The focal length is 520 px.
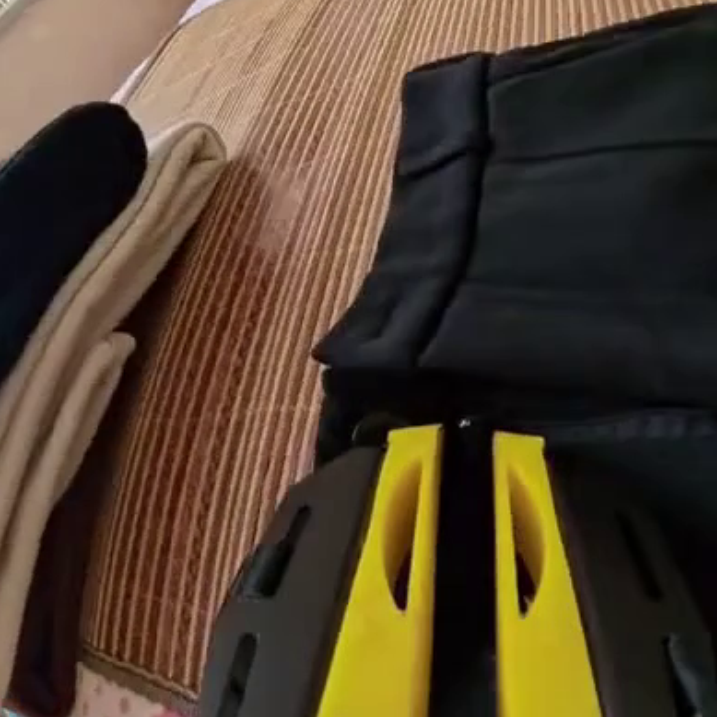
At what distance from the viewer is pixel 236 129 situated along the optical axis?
0.447m

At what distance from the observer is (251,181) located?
0.388 metres

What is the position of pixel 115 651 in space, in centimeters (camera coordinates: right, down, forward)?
(-14.8, 15.8, 25.7)

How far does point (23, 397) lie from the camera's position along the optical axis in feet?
0.861

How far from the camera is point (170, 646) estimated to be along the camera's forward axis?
237mm

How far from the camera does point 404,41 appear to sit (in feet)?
1.265

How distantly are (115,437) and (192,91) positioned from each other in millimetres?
429

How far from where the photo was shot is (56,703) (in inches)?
9.54

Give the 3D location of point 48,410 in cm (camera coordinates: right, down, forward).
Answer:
(-17.7, 2.3, 27.4)

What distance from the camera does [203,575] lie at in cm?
24.4

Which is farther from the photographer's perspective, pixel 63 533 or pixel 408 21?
pixel 408 21

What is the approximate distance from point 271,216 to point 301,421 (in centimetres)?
16.3

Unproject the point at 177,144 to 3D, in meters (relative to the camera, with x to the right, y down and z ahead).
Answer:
(-0.133, -0.154, 0.359)

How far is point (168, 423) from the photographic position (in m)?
0.309

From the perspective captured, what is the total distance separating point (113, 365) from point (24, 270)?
7.9 centimetres

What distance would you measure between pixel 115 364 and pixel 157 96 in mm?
483

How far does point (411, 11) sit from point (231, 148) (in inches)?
7.59

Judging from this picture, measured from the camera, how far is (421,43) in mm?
370

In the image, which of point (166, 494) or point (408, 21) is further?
point (408, 21)

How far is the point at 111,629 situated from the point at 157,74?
722mm
